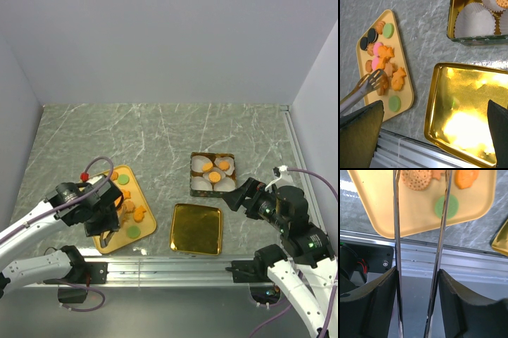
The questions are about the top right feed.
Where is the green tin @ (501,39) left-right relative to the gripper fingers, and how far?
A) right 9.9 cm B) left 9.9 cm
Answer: A
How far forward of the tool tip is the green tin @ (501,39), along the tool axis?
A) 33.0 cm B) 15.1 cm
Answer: B
